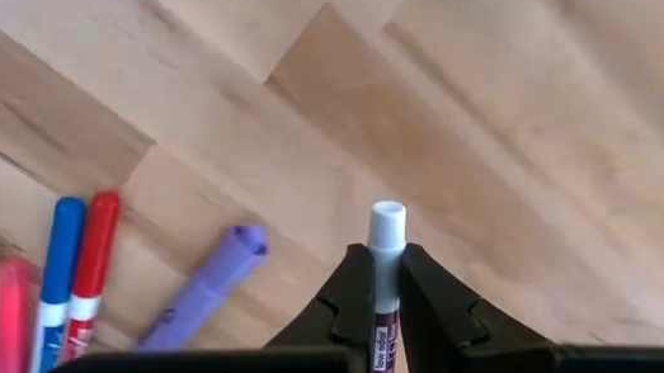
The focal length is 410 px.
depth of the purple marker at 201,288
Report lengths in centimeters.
Approximately 17.6 cm

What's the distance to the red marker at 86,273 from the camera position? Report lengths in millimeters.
Approximately 177 mm

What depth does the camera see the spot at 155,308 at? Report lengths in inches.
Approximately 7.7 in

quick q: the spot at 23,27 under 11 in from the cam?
Yes

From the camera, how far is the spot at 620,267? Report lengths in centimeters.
Approximately 19.8 cm

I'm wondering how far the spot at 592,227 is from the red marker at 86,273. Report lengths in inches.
Approximately 9.0 in

